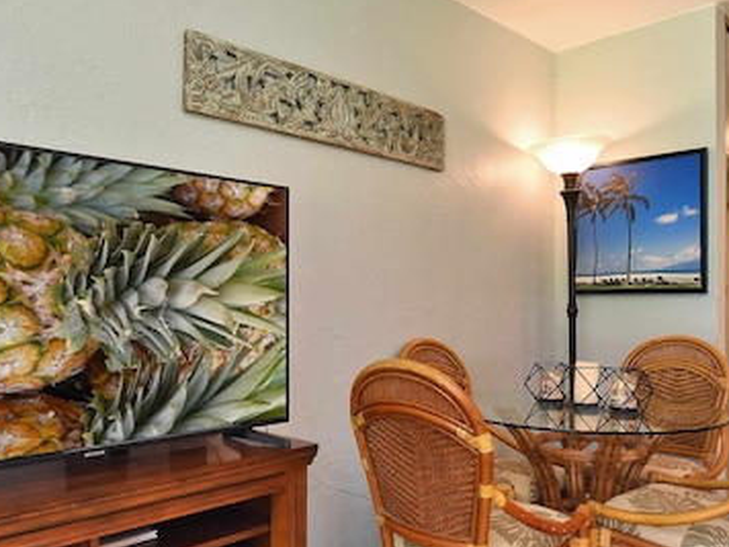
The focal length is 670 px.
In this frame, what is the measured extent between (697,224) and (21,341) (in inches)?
121

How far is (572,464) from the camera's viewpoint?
2.19 meters

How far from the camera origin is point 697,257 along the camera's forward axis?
3324mm

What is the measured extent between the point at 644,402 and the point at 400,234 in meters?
1.16

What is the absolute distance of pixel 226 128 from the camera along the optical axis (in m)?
2.29

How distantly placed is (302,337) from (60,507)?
4.06 feet

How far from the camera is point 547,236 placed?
150 inches

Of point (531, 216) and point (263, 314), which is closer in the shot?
point (263, 314)

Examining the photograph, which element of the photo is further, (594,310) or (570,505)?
(594,310)

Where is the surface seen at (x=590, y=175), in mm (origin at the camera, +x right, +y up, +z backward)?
(1209, 516, -3696)

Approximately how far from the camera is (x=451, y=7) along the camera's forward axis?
3211 mm

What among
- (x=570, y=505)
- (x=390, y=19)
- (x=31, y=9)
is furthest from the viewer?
(x=390, y=19)

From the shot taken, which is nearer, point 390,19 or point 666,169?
point 390,19

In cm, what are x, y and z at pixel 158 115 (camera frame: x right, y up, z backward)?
(-65, 49, -210)

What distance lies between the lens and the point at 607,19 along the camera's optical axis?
347cm

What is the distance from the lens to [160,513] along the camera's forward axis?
4.76 ft

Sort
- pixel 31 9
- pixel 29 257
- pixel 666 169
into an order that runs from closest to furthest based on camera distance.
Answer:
pixel 29 257, pixel 31 9, pixel 666 169

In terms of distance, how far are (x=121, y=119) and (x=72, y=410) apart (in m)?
0.94

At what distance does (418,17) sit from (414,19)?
0.10 feet

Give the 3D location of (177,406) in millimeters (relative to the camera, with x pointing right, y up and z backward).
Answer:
(-478, -341, -1655)

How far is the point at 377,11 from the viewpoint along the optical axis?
2851 mm

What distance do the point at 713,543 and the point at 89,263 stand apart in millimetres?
1778

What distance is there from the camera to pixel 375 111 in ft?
9.12
